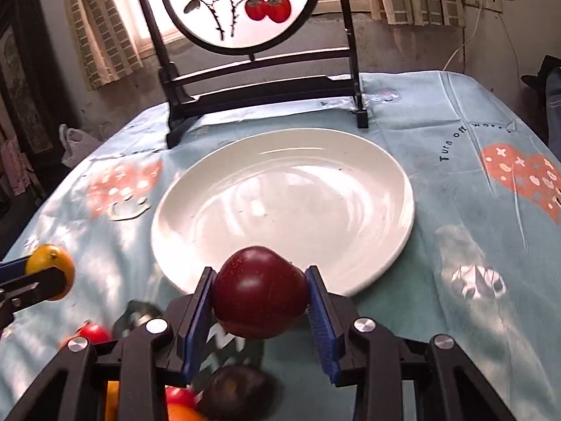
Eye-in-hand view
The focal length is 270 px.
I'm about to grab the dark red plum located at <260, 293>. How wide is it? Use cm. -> about 3.7 cm
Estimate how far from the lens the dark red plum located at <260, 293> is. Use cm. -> about 9.6 cm
